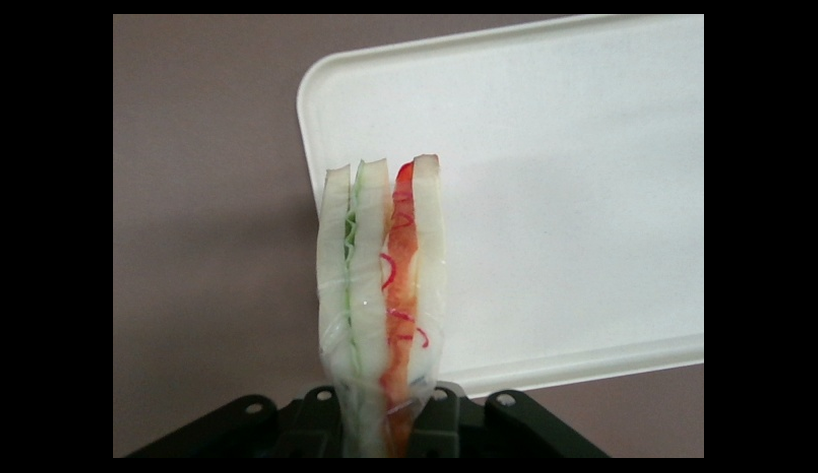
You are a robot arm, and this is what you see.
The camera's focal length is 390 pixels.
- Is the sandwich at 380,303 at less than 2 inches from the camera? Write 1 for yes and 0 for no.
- 0
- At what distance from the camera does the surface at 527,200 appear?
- around 11.6 inches
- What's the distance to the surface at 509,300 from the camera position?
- around 12.1 inches
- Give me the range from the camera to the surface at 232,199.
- around 11.5 inches
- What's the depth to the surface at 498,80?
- around 10.9 inches
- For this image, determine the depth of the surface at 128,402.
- around 12.7 inches
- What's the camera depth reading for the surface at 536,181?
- around 11.5 inches
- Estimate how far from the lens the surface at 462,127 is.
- around 11.1 inches
